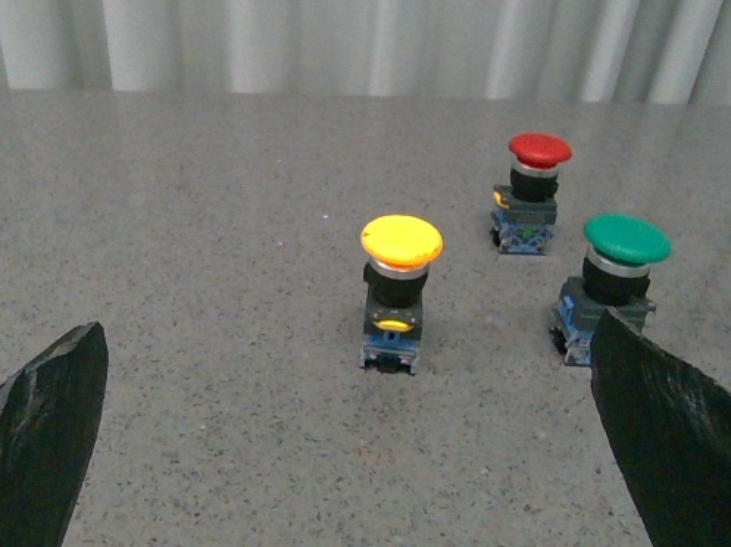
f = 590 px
Tell me how wide the yellow button located at [397, 240] is. Measure in millimetres. Answer: 39 mm
What's the range from the camera to the red-capped pushbutton located at [541, 152]? Measure in millimetres. Answer: 367 mm
